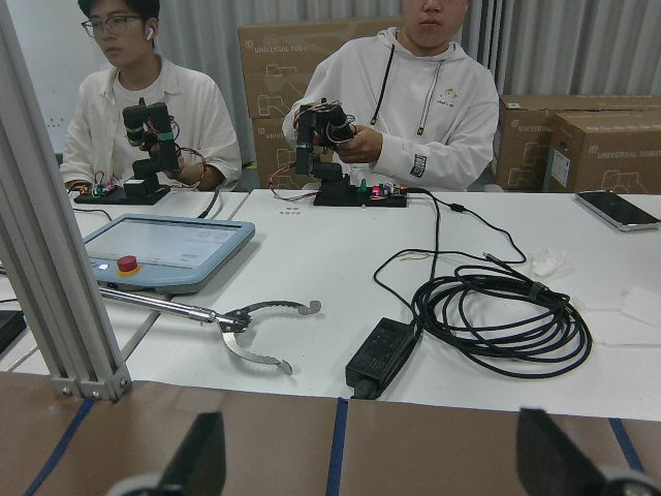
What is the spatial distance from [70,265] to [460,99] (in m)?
1.145

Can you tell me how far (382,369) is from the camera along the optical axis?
551 millimetres

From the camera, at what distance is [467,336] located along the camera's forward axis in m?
0.627

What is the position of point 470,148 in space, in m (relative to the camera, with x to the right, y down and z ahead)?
(0.364, -0.264, 1.270)

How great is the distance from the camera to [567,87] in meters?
3.008

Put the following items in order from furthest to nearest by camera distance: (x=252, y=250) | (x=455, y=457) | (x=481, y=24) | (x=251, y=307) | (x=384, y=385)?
1. (x=481, y=24)
2. (x=252, y=250)
3. (x=251, y=307)
4. (x=384, y=385)
5. (x=455, y=457)

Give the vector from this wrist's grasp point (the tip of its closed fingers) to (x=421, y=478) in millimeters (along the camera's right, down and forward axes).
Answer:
(59, 124, 218)

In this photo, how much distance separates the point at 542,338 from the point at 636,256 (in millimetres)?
307

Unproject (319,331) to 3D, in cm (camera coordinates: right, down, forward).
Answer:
(-1.8, 11.5, 66.2)

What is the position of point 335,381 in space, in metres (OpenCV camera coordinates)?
(0.003, 0.160, 0.576)

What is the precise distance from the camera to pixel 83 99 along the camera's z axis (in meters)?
1.423

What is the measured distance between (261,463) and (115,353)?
17.5cm

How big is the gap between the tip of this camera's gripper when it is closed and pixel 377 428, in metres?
0.281

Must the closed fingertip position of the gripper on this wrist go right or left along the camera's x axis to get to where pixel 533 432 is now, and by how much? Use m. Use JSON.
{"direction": "right", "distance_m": 0.044}

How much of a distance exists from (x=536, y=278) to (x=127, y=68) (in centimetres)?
122.8

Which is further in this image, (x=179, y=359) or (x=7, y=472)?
(x=179, y=359)

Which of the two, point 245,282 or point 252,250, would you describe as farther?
point 252,250

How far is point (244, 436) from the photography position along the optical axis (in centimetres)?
42.0

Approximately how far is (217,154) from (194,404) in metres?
1.081

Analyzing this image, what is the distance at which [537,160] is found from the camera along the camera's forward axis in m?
2.808

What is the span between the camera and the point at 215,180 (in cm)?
134.0

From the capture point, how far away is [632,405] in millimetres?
528

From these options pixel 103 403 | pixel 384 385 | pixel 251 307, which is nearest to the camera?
pixel 103 403

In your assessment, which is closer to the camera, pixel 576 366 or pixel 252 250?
pixel 576 366

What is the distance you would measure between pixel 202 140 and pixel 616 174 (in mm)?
2011

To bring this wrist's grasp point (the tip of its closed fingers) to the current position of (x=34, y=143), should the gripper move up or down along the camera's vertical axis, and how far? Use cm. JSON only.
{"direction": "up", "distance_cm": 13.3}

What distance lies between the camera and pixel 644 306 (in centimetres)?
67.5
